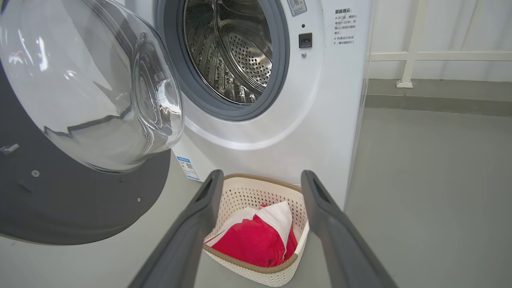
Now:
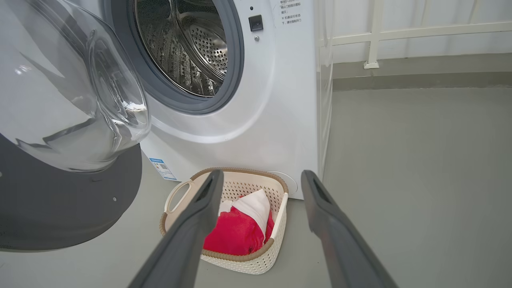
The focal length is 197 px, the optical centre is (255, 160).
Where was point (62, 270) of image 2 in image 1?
[83, 254]
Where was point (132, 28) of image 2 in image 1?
[179, 33]
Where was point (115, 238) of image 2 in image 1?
[136, 230]
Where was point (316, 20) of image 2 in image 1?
[368, 42]
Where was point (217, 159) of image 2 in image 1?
[244, 166]
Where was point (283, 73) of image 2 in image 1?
[326, 91]
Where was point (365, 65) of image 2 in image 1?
[398, 84]
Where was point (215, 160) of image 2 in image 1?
[242, 166]
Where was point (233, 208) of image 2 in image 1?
[255, 216]
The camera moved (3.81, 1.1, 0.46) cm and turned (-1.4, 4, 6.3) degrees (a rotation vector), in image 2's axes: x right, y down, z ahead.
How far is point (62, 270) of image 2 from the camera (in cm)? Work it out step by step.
Same point in image 1: (83, 254)
Lens distortion: too large to triangulate
Depth by eye ≈ 60.1 cm
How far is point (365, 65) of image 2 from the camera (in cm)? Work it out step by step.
Same point in image 1: (398, 84)
Lens distortion: small
Without the rotation = (398, 84) rotated by (1.4, -4, -6.3) degrees = (370, 68)
Disparity in x = 370 − 365 = 5 px, too small to triangulate
Depth by eye ≈ 108.3 cm
